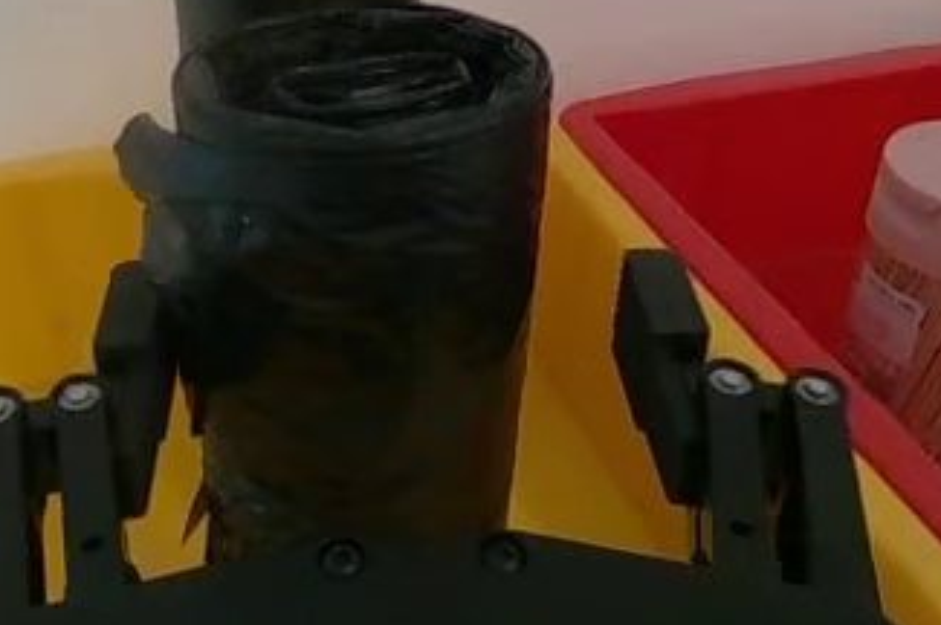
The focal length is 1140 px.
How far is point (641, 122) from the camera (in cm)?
35.5
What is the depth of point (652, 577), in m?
0.117
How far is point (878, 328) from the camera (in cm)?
29.9
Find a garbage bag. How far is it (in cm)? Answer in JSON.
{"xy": [343, 195], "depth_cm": 14.7}
